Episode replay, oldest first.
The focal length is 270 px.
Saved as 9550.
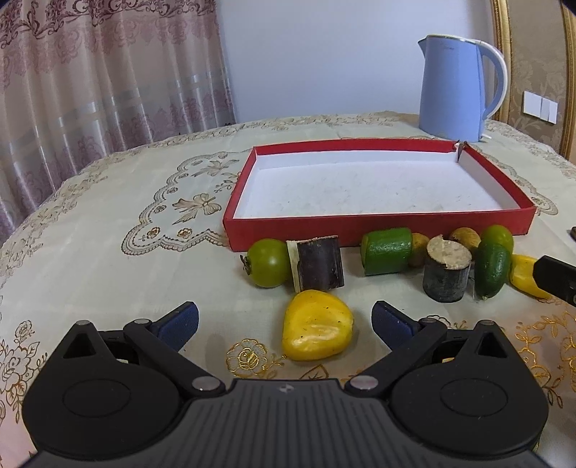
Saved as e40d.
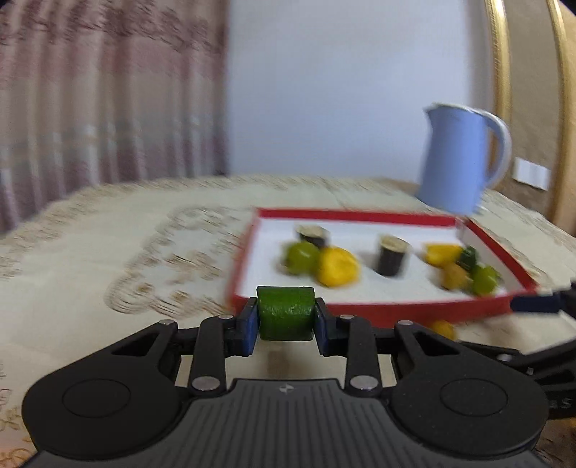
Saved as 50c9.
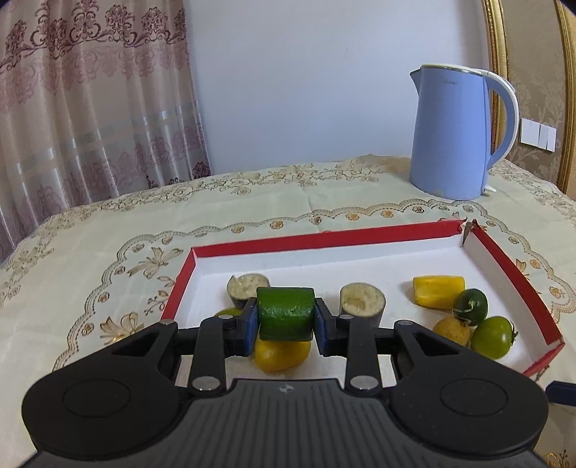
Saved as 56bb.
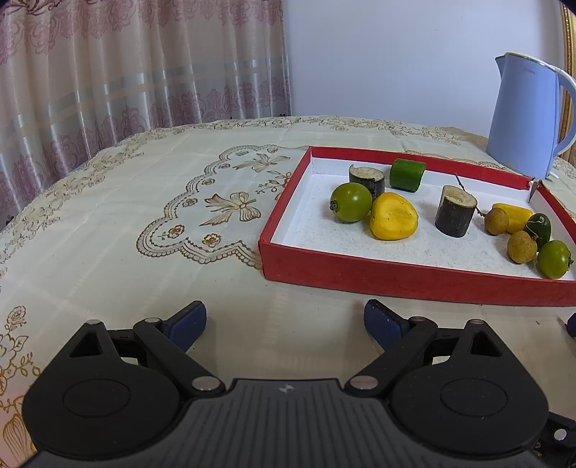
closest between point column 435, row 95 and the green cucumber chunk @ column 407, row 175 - The green cucumber chunk @ column 407, row 175.
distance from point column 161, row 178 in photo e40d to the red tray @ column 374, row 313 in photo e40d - 1044 mm.
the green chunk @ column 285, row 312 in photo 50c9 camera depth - 135 mm.
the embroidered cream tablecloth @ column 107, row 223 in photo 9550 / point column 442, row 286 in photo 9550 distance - 387 mm.
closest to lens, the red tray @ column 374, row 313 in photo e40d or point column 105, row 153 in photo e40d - The red tray @ column 374, row 313 in photo e40d.
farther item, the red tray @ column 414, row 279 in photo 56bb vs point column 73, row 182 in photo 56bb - Point column 73, row 182 in photo 56bb.
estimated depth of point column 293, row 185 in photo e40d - 604 mm.
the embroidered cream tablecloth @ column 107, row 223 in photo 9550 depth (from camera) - 312 mm.
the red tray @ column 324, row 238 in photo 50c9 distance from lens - 275 mm.
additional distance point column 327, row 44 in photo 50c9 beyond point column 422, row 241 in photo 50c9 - 587 mm.
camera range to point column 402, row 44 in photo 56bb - 834 mm.
